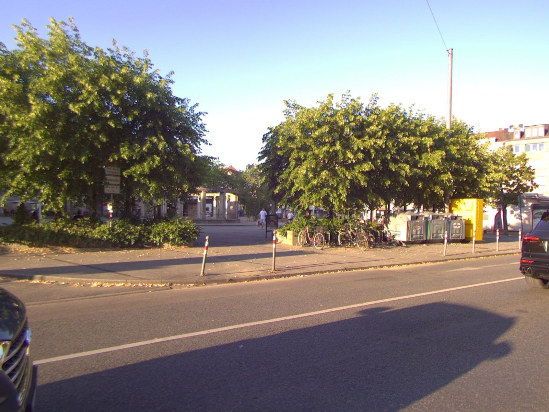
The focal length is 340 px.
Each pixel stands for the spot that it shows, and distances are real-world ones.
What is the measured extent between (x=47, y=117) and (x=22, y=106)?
2.48 feet

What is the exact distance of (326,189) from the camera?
49.9 ft

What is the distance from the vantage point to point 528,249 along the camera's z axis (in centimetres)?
657

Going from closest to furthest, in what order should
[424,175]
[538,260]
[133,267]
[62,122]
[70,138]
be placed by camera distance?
[538,260], [133,267], [70,138], [62,122], [424,175]

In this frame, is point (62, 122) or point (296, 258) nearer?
point (296, 258)

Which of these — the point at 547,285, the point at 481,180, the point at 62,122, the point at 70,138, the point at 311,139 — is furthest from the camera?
the point at 481,180

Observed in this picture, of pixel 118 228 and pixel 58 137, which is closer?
pixel 58 137

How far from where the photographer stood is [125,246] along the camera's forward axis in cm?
1294

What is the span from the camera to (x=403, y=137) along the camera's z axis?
17.1 m

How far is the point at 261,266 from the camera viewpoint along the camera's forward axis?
30.8 ft

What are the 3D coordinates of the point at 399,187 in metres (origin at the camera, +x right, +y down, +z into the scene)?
(6.54, -0.92, 17.93)

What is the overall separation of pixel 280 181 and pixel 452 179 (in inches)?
430

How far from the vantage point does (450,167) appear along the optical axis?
18709 millimetres

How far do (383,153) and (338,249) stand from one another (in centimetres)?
569

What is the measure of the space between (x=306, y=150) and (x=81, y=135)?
905 cm

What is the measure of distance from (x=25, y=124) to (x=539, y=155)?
8223 centimetres

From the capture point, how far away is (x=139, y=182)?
43.3 feet

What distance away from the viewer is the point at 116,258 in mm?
10187

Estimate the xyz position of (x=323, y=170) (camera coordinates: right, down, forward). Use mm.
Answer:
(2068, -1450, 14508)

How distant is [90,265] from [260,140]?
37.1 feet

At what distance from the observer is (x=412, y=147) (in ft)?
59.9

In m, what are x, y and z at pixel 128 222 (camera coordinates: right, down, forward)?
(-5.99, 0.64, 13.68)

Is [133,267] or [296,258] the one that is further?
[296,258]
